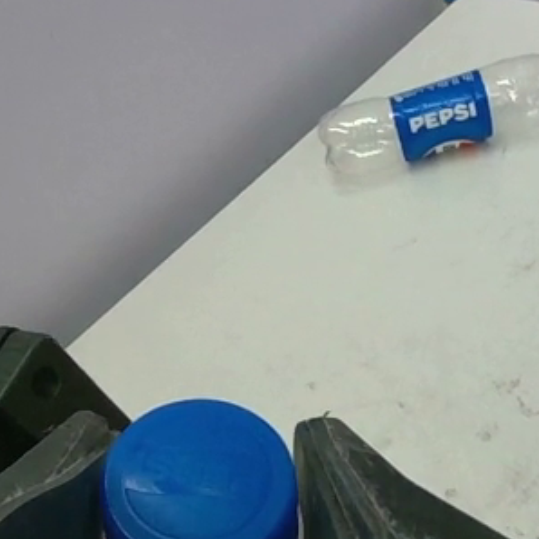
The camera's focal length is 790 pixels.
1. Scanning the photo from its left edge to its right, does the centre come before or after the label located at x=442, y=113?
before
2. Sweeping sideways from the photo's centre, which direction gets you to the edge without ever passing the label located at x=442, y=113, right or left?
left
